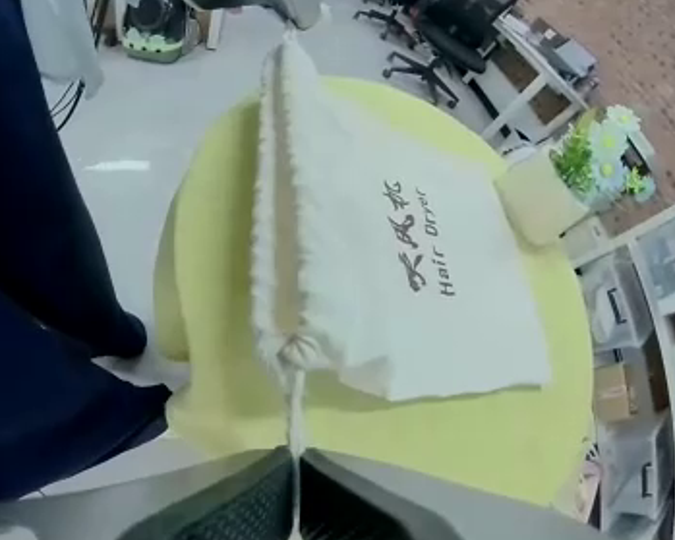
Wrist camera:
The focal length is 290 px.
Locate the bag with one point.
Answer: (424, 258)
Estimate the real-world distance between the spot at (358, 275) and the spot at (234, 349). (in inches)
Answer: 3.5 inches.
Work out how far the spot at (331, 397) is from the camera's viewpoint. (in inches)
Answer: 6.3 inches.
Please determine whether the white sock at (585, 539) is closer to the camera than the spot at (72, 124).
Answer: I can't answer that: there isn't a white sock in the photo.
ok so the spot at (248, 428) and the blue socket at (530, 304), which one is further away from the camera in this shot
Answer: No blue socket in view, so I can't say.
